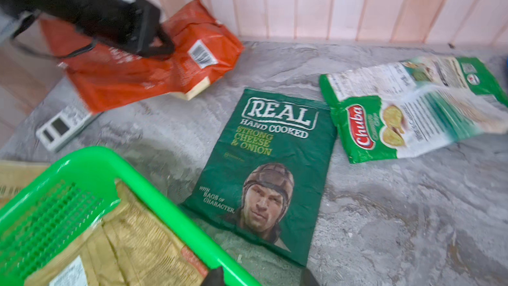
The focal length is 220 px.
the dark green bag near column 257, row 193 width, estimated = 19.5 centimeters
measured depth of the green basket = 31.9 centimeters
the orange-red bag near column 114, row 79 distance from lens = 33.3 centimeters
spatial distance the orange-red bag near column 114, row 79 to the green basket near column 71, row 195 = 17.3 centimeters
